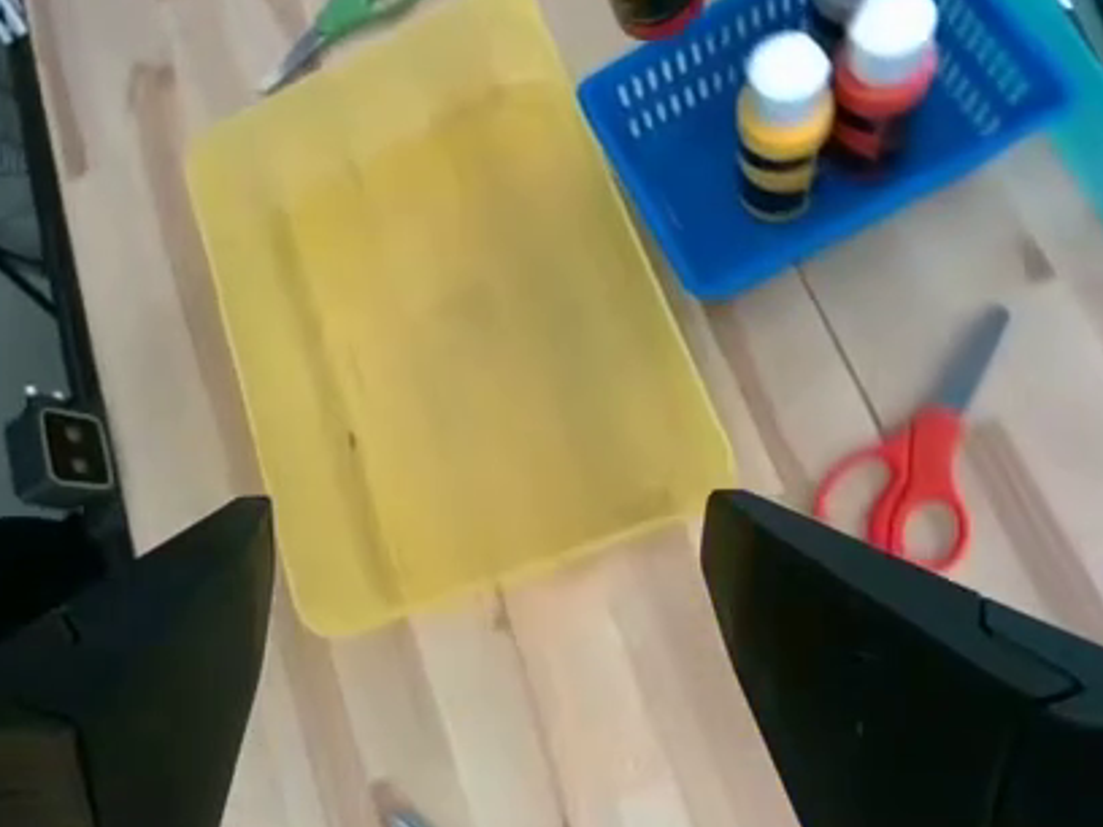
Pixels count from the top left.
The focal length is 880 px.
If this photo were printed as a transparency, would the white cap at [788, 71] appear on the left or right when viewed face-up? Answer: right
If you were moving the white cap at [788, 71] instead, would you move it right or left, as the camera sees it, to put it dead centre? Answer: left
